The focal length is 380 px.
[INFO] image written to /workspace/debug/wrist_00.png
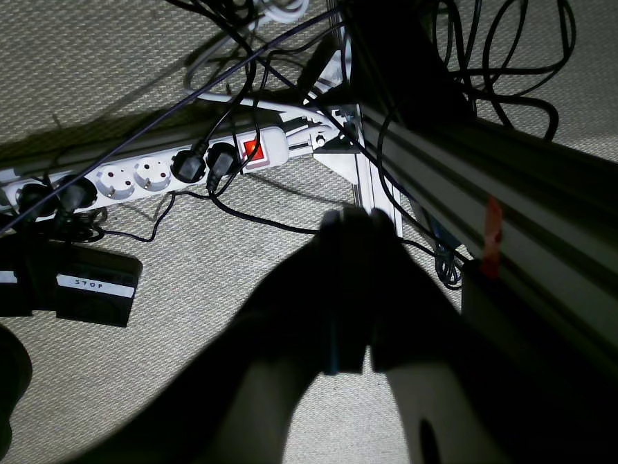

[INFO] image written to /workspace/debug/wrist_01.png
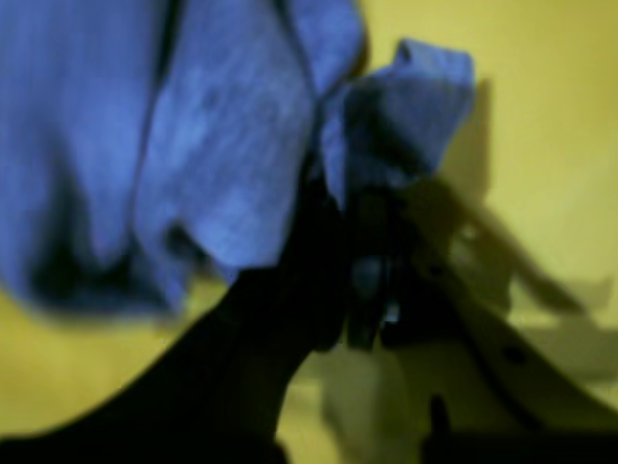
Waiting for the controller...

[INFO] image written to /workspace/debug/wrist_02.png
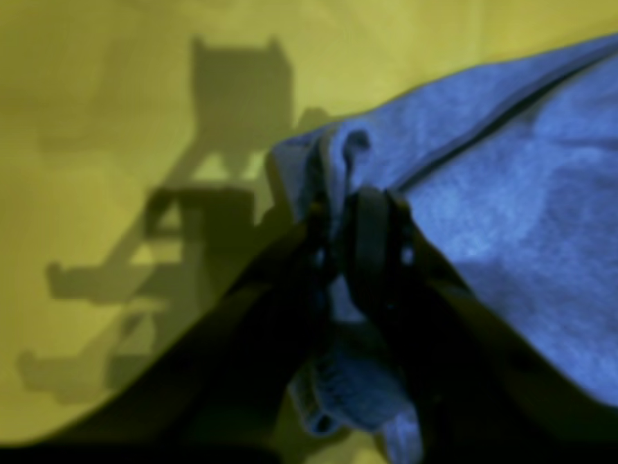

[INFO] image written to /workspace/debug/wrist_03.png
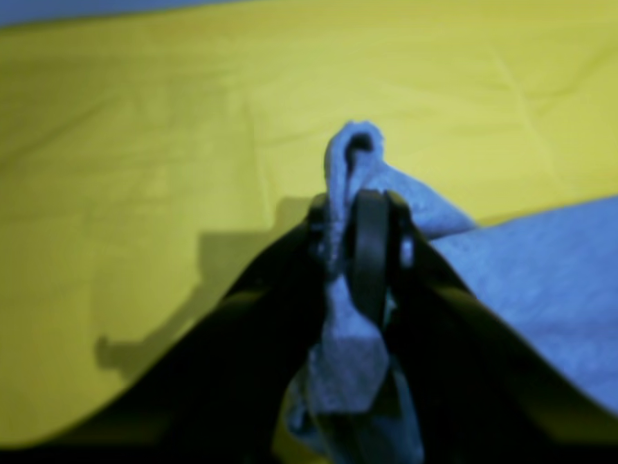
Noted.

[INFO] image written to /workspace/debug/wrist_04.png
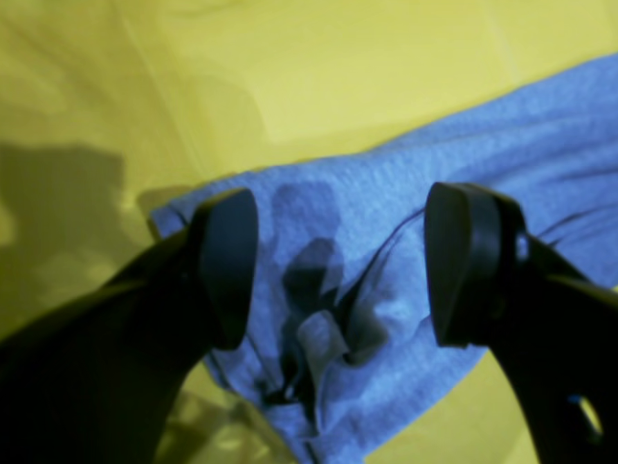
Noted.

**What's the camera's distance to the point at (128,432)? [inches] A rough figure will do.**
The camera is 3 in from the point at (128,432).

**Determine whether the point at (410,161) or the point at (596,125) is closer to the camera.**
The point at (410,161) is nearer the lens.

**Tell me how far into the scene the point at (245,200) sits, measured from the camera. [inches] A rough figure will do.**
4 in from the camera.

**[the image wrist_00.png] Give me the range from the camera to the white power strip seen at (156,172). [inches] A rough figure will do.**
The white power strip seen at (156,172) sits about 18 in away.

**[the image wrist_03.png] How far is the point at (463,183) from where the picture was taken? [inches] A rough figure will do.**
About 10 in from the camera.

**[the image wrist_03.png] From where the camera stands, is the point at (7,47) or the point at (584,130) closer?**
The point at (584,130).

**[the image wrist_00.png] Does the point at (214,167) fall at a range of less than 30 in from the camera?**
yes

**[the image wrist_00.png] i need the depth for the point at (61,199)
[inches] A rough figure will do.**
Depth: 18 in.

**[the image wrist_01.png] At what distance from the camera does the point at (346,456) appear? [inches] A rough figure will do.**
I'd estimate 6 in.

